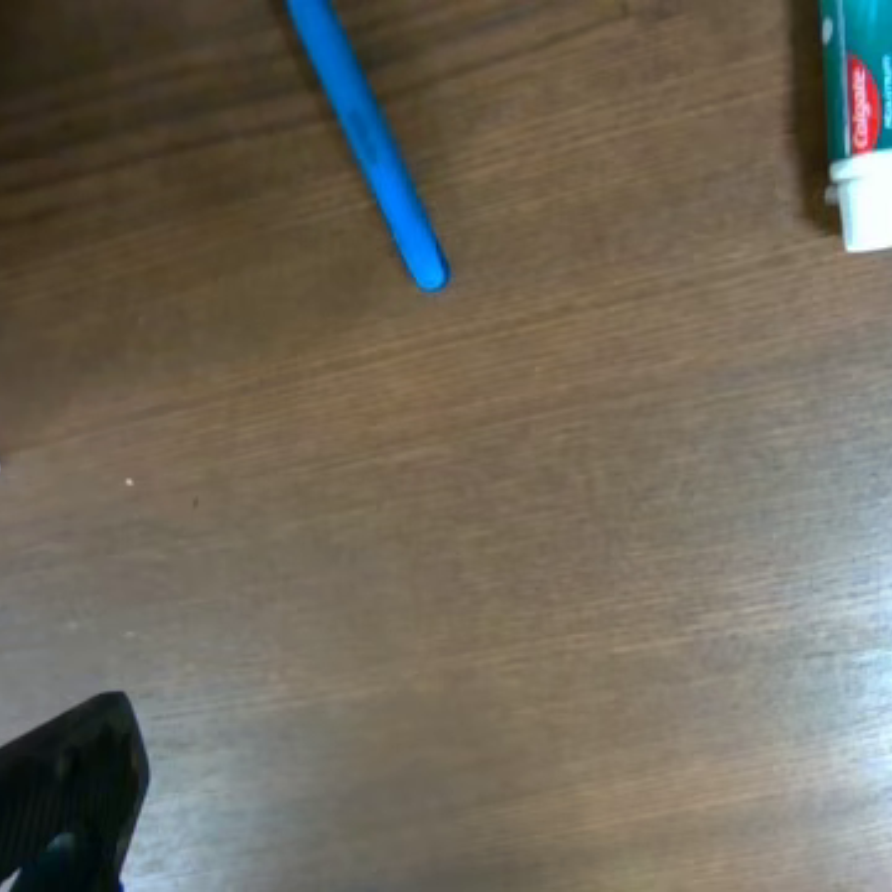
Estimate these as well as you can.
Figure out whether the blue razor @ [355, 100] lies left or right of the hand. left
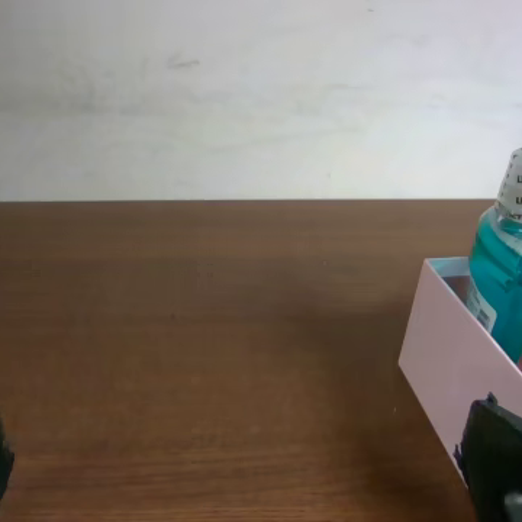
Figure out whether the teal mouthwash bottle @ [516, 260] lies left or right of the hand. right
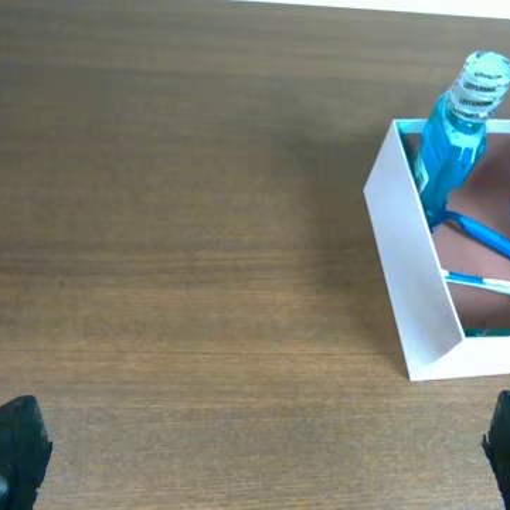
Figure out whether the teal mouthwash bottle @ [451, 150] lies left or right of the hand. right
